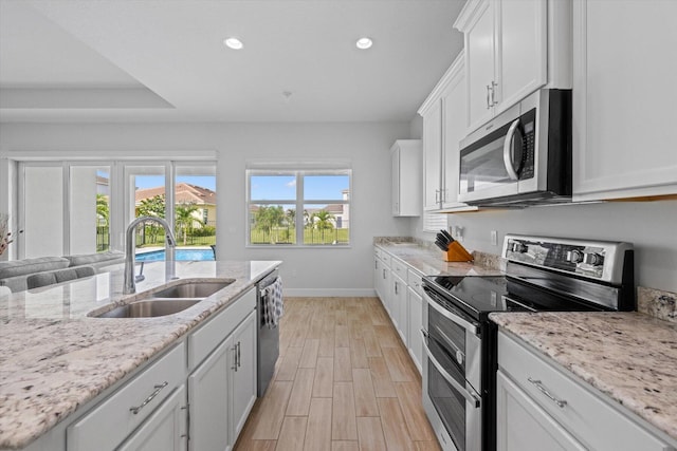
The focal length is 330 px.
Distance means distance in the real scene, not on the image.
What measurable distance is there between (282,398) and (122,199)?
4810 mm

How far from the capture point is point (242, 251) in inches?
212

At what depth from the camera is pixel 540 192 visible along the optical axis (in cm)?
134

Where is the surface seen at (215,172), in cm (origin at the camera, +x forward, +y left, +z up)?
(538, 203, 87)

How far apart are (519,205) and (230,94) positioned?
12.1 ft

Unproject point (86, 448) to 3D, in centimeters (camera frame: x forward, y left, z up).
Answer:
(68, 53, -47)

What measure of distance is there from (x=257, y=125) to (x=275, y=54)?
2221 mm

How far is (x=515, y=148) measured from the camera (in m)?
1.46

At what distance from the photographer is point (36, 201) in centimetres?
542

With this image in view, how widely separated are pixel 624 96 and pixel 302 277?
4.76 metres

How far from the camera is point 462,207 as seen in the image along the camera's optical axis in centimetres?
252

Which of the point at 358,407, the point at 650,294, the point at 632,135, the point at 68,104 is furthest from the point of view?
the point at 68,104

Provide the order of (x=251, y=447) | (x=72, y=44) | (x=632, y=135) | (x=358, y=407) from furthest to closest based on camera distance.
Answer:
(x=72, y=44), (x=358, y=407), (x=251, y=447), (x=632, y=135)

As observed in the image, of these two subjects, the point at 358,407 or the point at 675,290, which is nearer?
the point at 675,290

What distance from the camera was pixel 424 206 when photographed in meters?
3.30

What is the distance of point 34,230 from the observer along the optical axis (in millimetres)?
5398

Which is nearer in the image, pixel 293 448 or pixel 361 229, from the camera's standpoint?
pixel 293 448

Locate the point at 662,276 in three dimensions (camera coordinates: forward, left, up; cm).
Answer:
(120, -119, -19)

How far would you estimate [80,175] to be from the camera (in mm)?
5414

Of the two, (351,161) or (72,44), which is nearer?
(72,44)

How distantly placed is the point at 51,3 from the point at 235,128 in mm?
2919

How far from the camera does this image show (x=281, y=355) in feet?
9.87

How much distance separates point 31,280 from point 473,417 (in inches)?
123
